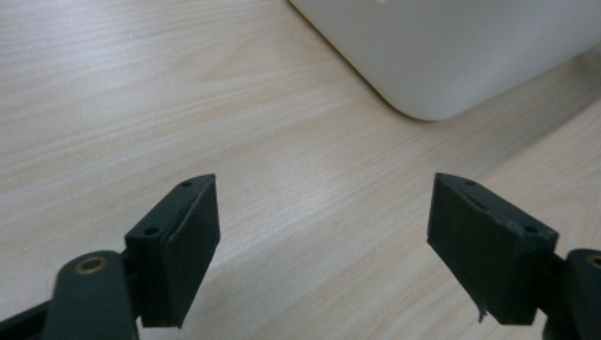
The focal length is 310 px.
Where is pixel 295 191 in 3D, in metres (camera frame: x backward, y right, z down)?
(-0.155, -0.003, 0.011)

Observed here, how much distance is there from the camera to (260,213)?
14.6 centimetres

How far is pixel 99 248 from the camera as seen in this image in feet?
0.405

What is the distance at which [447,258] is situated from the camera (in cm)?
8.9

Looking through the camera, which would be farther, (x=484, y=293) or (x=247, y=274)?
(x=247, y=274)

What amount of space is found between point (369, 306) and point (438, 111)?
0.122m

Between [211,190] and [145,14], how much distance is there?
17.9 cm

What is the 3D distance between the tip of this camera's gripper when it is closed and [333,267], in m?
0.044

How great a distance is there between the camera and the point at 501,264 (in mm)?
69

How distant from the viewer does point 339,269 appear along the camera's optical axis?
0.452ft

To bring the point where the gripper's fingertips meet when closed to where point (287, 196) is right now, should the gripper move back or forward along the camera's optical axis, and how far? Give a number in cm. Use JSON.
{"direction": "forward", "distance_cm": 4.0}

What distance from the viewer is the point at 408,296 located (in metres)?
0.137

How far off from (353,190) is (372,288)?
4.9 centimetres

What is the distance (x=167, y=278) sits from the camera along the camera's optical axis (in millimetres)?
66

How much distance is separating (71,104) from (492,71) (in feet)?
0.720

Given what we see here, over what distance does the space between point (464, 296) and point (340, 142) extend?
9.9cm

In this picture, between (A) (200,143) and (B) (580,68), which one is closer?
(A) (200,143)

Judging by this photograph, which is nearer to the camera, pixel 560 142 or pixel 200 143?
pixel 200 143

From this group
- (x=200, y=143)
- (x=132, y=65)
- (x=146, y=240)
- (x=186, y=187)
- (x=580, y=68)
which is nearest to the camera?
(x=146, y=240)

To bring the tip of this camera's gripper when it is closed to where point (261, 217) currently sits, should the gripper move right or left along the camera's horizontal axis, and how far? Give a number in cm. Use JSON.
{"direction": "left", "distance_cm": 2.8}

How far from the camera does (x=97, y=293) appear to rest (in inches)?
2.18

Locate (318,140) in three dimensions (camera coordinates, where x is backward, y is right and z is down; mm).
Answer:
(-176, 10, -17)

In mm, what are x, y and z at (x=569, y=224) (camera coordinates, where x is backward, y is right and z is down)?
(-178, 156, 32)

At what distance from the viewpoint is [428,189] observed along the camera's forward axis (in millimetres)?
172

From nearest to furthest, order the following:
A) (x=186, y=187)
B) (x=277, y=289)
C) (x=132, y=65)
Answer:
(x=186, y=187) → (x=277, y=289) → (x=132, y=65)

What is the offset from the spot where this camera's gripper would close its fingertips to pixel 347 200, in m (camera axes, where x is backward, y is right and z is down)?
(-0.045, 0.015, 0.008)

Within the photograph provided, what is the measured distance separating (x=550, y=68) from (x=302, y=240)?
0.873 feet
